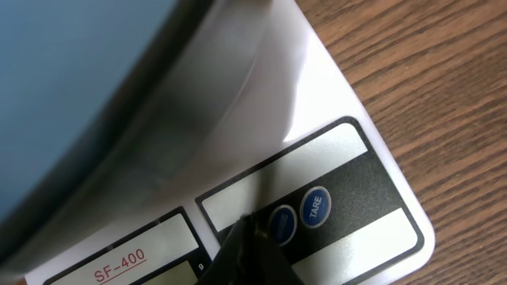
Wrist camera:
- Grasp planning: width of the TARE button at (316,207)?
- around 0.01 m
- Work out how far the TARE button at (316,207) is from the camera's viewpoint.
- around 0.10 m
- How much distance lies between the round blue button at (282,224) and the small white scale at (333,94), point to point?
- around 0.05 m
